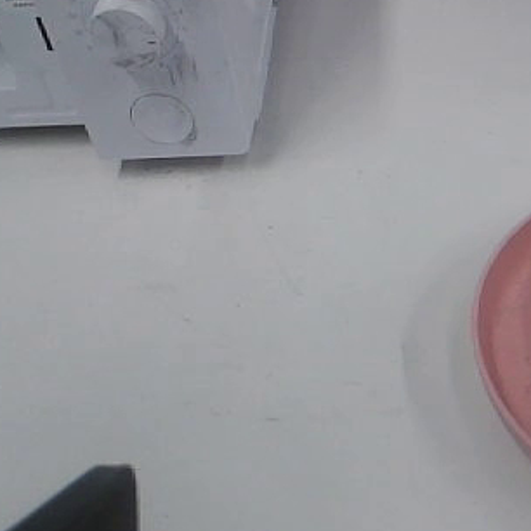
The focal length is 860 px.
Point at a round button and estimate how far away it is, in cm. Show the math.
Position in the image: (160, 117)
Endpoints: (131, 118), (193, 118)
Size in the image = 193 − 131 = 62 px
Physical size ≈ 3.6 cm
Distance = focal length × physical size ÷ size in the image = 860 × 3.6 ÷ 62 = 49.9 cm
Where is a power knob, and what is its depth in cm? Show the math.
Position in the image: (131, 30)
Endpoints: (91, 29), (169, 29)
Size in the image = 169 − 91 = 78 px
Physical size ≈ 3.8 cm
Distance = focal length × physical size ÷ size in the image = 860 × 3.8 ÷ 78 = 41.9 cm
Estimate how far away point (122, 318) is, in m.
0.47
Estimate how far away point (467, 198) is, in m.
0.51
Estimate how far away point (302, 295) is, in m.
0.47
